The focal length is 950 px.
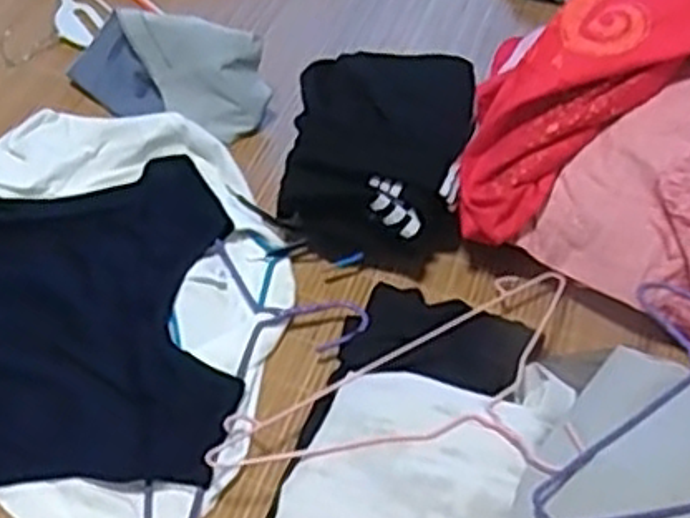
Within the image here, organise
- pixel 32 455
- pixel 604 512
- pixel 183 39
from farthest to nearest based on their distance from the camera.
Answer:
pixel 183 39, pixel 32 455, pixel 604 512

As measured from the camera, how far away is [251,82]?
3.343 feet

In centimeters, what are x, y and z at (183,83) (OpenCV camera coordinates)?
(-17.5, -18.9, 100.5)

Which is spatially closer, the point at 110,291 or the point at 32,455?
the point at 32,455

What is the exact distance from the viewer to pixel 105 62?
3.382 ft

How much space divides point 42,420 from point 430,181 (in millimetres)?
406

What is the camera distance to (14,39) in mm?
1096

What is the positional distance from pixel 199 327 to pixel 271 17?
1.640ft

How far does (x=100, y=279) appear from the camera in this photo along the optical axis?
0.887 m

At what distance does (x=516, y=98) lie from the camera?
91.7 cm

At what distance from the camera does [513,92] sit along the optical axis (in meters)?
0.928

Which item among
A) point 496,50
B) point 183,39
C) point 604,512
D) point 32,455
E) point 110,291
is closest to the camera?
point 604,512

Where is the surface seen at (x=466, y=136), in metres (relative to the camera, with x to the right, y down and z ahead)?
(0.118, -0.119, 0.931)

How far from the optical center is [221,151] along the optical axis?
3.229ft

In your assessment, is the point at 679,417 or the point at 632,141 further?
the point at 632,141

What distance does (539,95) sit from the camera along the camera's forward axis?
90.3cm

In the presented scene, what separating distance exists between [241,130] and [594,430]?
1.655 ft

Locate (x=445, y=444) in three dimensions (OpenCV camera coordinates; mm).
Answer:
(74, 137, 729)

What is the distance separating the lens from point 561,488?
671 mm

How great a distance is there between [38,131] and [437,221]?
1.446ft

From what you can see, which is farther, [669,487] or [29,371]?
[29,371]

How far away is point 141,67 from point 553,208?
467 millimetres

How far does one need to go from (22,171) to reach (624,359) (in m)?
0.604
